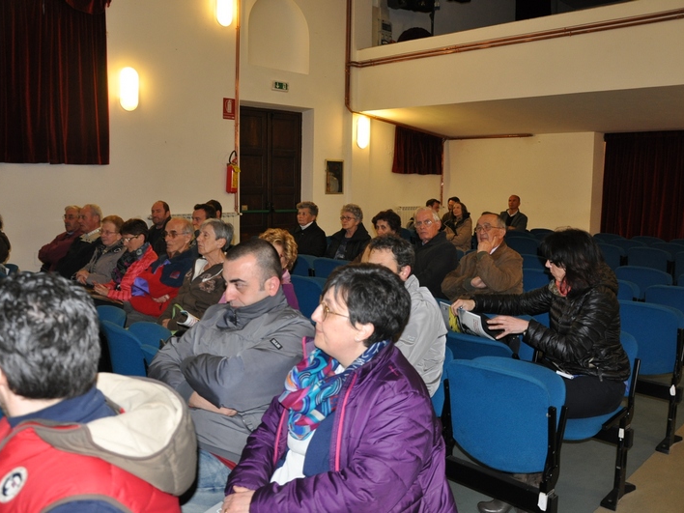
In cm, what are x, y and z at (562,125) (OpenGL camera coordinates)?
(397, 236, -1077)

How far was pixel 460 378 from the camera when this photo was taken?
2.44 metres

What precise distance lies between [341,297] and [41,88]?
661cm

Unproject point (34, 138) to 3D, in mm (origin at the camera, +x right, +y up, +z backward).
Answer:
(-3591, 1375, -6936)

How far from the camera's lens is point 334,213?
10.7 metres

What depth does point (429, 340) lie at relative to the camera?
2.61m

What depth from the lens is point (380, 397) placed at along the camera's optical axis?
1552 mm

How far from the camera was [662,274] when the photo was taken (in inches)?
204

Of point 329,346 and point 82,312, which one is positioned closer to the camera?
point 82,312

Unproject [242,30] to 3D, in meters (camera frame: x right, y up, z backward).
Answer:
(-1.49, 3.38, -8.91)

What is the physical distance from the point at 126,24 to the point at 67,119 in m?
1.50

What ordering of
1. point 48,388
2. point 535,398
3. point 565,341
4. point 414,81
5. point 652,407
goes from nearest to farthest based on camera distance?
point 48,388, point 535,398, point 565,341, point 652,407, point 414,81

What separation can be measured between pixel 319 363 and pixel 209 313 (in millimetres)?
839

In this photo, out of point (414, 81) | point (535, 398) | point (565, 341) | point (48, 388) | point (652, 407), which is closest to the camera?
point (48, 388)

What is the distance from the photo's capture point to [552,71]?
802cm

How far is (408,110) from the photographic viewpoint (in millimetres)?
9978

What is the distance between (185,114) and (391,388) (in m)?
7.62

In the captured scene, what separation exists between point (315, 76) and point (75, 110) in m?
4.17

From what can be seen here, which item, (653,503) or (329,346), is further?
(653,503)

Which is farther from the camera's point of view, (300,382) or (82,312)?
(300,382)

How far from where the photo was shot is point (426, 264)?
475 cm

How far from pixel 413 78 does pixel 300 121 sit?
2.10 metres

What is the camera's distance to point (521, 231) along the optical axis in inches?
363
